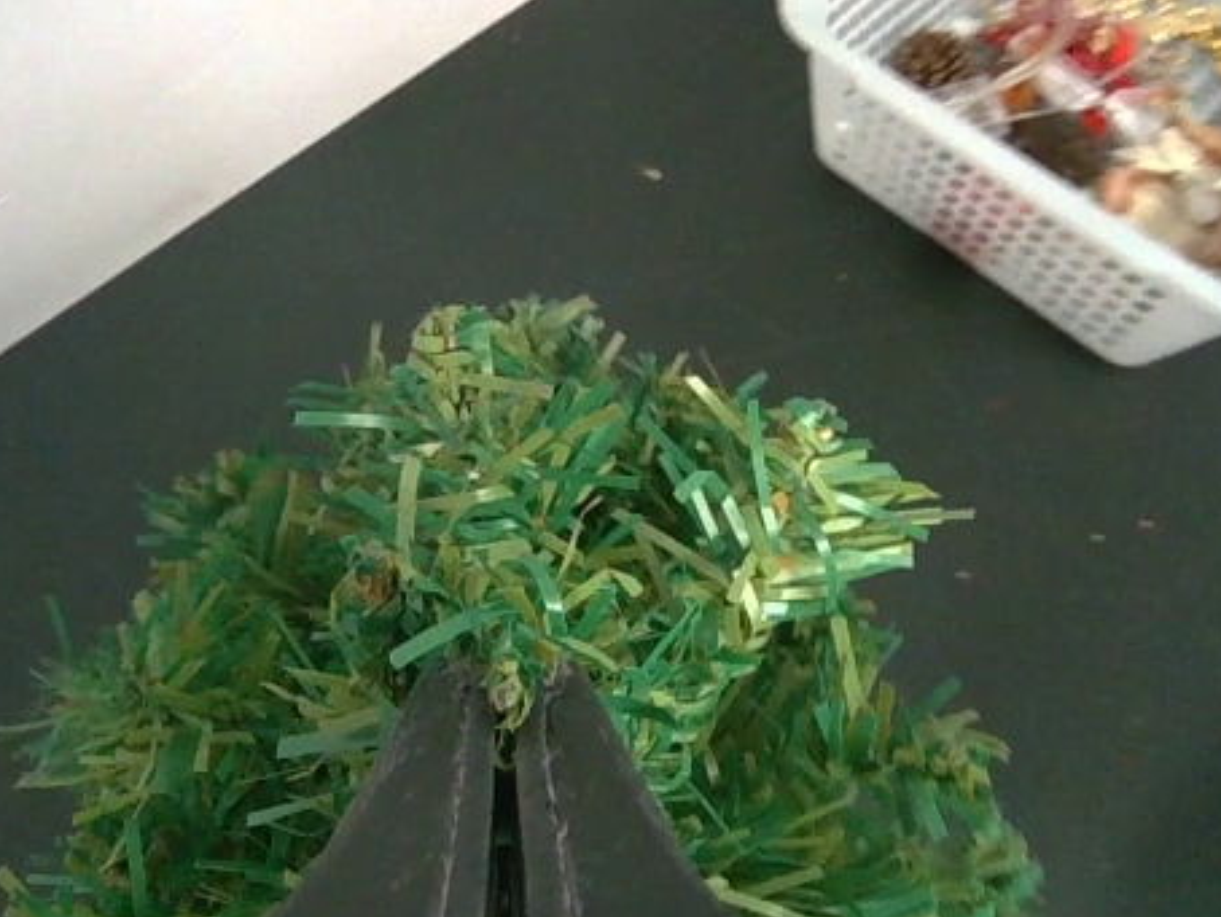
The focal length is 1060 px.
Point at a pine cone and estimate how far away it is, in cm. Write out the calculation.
Location: (1060, 141)
Opposite edges: (1027, 119), (1104, 169)
Span in pixels = sqrt((1104 - 1027)^2 + (169 - 119)^2) = 92 px
True span ≈ 4.7 cm
Distance from the camera = focal length * true span / span in pixels = 1060 * 4.7 / 92 = 54.2 cm
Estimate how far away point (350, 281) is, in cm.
52.5
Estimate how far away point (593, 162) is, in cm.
56.4
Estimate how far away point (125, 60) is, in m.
0.450
